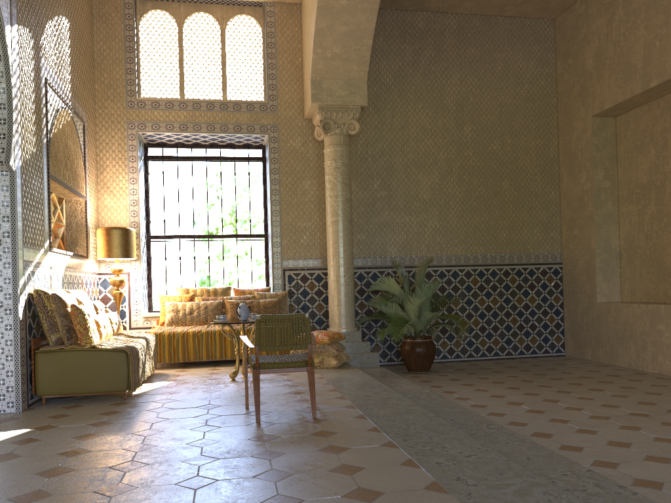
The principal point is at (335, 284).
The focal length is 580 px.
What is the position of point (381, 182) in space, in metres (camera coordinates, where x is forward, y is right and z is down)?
(13.53, 1.08, -2.37)

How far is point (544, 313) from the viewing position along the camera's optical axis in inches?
561

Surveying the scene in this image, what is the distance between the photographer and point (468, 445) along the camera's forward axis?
17.6ft

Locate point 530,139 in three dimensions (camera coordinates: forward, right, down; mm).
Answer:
(14234, 4782, -3552)

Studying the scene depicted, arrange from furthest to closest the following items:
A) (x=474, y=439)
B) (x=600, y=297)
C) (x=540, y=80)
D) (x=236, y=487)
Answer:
(x=540, y=80)
(x=600, y=297)
(x=474, y=439)
(x=236, y=487)

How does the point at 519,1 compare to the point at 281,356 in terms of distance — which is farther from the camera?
the point at 519,1

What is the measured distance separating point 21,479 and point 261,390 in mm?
4158

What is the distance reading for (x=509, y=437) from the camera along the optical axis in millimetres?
6300

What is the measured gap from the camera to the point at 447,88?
545 inches

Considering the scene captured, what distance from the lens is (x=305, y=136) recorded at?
13211mm

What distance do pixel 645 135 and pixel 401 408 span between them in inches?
356

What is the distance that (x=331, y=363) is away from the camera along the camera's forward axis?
10.6 metres

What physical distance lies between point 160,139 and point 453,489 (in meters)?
11.2

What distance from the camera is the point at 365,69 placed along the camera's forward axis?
12.2 metres

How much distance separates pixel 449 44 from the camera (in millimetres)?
13871

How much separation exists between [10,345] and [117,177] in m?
5.90

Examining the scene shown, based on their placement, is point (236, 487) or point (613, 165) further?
point (613, 165)

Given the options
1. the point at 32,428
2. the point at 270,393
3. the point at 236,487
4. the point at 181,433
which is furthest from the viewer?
the point at 270,393

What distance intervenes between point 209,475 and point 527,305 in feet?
36.4

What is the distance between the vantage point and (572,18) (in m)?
13.7

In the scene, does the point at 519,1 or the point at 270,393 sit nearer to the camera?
the point at 270,393

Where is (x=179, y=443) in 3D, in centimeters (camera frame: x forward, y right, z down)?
(571, -153, 157)

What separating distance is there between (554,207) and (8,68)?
11869 millimetres
